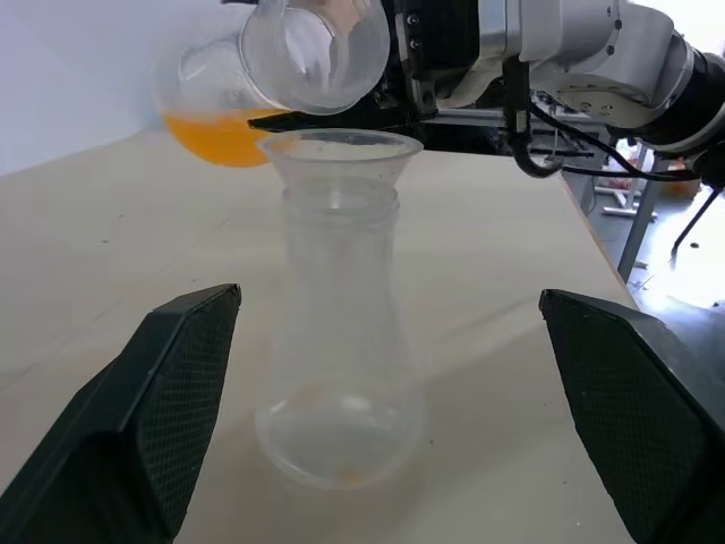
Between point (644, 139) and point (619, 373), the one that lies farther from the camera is point (644, 139).
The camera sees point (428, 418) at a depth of 0.23 meters.
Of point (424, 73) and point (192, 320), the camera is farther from point (424, 73).
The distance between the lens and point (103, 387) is 0.06 meters.
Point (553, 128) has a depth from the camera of 0.30 meters.
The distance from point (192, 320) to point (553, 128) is 0.30 meters.
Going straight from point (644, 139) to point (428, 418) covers 0.24 meters.
